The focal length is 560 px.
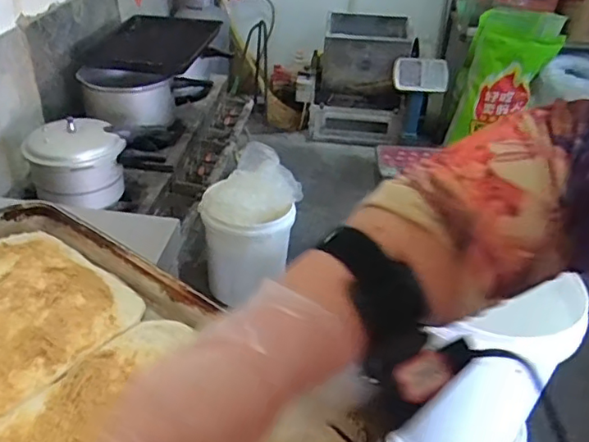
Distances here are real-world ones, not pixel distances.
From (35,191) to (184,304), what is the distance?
140.1 cm

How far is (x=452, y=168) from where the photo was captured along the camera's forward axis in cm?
31.0

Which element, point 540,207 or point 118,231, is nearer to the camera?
point 540,207

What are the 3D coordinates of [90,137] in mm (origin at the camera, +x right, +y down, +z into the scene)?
(-593, -243, 1602)

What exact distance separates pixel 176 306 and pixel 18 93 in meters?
1.621

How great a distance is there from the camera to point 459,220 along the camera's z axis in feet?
0.959

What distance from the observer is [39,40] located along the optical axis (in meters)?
1.840

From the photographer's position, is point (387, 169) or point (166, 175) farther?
point (387, 169)

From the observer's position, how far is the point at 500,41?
104.76 inches

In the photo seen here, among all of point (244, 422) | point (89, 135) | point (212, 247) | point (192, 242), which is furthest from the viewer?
point (192, 242)

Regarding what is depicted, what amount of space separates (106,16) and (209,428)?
7.812 feet

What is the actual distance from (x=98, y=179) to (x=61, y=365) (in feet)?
4.155

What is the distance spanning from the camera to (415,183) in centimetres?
31.1

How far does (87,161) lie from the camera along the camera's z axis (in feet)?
5.032

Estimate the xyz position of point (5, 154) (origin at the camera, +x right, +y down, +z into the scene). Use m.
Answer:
(-0.893, -0.205, 1.682)

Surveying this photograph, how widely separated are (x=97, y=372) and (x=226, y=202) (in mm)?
1297

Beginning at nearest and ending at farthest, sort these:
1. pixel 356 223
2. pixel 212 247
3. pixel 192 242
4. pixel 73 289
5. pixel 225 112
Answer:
pixel 356 223 → pixel 73 289 → pixel 212 247 → pixel 192 242 → pixel 225 112

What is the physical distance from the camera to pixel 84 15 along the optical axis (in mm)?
2163

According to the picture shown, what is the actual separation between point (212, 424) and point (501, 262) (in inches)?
6.53

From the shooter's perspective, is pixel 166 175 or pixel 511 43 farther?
pixel 511 43

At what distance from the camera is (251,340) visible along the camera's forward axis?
0.909 feet

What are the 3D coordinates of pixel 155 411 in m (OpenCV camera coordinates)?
(-0.066, 0.091, 0.265)

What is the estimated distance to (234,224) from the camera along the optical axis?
1728mm
